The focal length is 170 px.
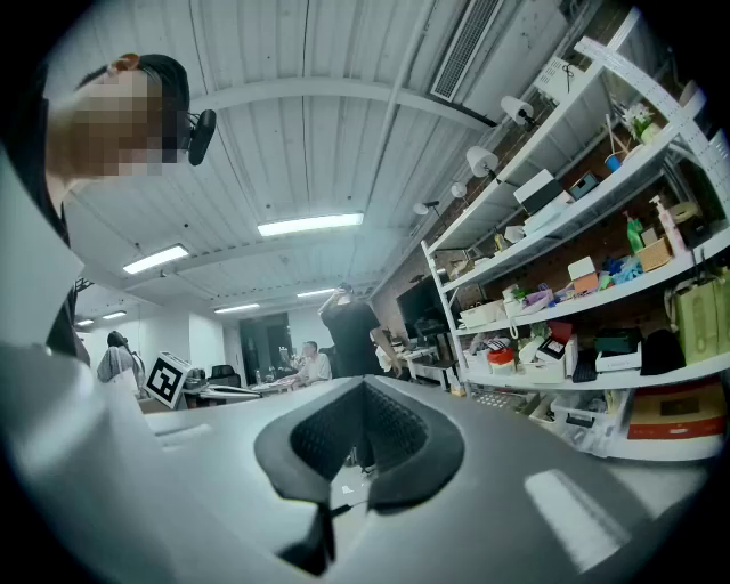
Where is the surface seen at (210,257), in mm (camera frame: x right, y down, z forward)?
(-2442, -551, 2153)

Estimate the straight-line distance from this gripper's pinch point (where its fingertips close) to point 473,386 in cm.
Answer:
132.6

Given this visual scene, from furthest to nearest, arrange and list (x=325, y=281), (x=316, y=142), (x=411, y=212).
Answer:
(x=325, y=281), (x=411, y=212), (x=316, y=142)

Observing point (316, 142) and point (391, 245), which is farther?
point (391, 245)

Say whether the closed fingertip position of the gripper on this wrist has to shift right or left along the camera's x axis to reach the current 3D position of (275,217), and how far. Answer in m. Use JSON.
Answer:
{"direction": "left", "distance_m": 1.184}

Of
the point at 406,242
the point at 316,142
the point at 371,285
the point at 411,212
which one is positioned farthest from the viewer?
the point at 371,285

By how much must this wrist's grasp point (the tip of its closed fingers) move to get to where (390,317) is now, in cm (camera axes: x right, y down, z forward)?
(71.2, 65.8, 458.6)

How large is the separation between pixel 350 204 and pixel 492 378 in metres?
2.482

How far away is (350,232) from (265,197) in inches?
55.41

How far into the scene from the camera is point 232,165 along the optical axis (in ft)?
3.891

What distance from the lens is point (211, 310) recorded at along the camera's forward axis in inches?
143.37

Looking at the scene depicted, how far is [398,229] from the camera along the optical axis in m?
2.970

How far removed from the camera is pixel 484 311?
1122 mm

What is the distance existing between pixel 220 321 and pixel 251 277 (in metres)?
2.173

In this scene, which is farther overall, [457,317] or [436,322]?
[436,322]

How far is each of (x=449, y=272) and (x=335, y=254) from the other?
236.3 centimetres

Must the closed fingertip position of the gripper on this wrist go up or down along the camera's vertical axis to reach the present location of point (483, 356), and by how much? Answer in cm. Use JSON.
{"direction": "down", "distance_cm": 47.4}

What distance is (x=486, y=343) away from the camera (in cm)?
128.7

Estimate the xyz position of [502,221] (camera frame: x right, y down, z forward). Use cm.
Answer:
(131.8, -67.5, 132.9)

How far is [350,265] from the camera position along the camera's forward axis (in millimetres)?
4035

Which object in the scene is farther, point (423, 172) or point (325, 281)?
point (325, 281)

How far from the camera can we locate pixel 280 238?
8.128 feet

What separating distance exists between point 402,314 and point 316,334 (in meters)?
2.845

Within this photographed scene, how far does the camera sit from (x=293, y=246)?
2501 millimetres

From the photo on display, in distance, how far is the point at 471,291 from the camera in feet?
6.483

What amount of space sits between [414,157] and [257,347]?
18.003ft

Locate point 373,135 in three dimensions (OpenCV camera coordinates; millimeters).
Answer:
(81, -1516, 1321)
